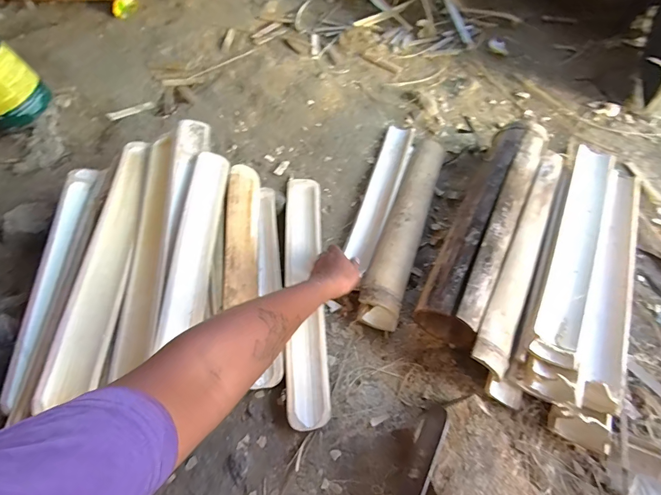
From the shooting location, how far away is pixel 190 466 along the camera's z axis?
50.9 cm

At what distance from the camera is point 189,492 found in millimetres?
496

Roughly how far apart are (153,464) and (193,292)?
350 millimetres

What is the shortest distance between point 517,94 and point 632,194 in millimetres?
394

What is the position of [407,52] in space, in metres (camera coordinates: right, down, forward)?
(0.226, -0.574, 1.037)

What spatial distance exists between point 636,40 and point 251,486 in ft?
4.946

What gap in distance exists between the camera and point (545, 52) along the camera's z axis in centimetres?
101.8

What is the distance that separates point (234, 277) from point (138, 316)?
0.149 metres

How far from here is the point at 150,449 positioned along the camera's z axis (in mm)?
201

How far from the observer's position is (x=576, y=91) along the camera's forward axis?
91.9 centimetres

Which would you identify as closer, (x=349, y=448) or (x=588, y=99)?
(x=349, y=448)

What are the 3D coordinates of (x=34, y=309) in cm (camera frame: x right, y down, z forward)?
(-44.5, 9.3, 52.9)

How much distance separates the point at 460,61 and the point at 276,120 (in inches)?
22.55

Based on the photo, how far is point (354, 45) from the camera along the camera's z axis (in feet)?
3.377

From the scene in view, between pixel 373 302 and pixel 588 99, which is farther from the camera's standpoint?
pixel 588 99

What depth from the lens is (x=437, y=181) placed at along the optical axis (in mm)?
792

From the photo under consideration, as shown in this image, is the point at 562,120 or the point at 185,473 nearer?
the point at 185,473

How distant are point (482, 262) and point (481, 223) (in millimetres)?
82

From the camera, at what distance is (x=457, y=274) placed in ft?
1.788

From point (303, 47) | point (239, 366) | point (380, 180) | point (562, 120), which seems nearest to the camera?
point (239, 366)

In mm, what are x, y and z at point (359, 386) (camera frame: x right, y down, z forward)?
(46, 218, 552)

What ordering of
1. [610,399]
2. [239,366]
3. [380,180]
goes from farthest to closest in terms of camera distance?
[380,180], [610,399], [239,366]

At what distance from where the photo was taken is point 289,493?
0.492 m
